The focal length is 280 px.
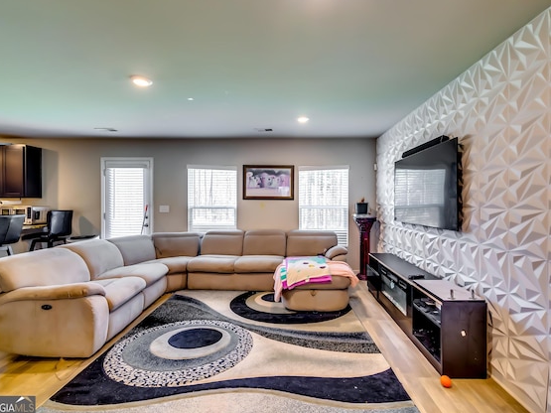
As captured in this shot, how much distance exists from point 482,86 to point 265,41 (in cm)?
176

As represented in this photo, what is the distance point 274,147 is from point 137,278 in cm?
308

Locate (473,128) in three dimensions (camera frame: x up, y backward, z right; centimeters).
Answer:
(66, -226, 168)

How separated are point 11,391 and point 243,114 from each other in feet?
10.9

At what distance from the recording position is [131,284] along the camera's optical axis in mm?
3021

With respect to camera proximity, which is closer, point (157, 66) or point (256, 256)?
point (157, 66)

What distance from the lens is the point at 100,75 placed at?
2.66 meters

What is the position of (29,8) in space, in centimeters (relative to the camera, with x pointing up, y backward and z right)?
(121, -177, -149)

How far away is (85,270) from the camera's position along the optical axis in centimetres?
328

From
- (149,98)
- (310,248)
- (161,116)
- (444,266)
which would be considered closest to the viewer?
(444,266)

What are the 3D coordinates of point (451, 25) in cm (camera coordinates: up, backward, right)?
(120, -177, 117)

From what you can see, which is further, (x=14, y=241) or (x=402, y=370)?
(x=14, y=241)

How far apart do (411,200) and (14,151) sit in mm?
6413

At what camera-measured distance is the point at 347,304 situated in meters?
3.45

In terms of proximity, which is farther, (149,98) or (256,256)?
(256,256)

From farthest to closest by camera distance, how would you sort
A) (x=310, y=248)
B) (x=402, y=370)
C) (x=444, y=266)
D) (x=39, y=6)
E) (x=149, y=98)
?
(x=310, y=248), (x=149, y=98), (x=444, y=266), (x=402, y=370), (x=39, y=6)

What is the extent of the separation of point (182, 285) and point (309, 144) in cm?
317

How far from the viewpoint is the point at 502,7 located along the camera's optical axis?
158cm

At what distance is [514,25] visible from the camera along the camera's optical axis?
5.68 ft

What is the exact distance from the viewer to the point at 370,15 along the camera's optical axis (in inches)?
67.1

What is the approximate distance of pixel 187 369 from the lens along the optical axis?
7.16ft

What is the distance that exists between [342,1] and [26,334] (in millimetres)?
3408

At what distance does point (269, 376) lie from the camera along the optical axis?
2057 millimetres
